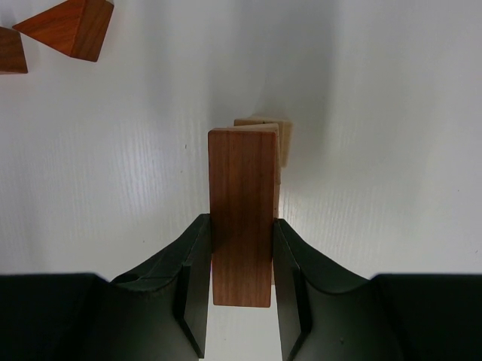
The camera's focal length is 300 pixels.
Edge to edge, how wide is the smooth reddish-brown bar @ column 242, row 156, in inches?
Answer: 1.1 inches
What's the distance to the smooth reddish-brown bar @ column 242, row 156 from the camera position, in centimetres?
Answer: 12.9 centimetres
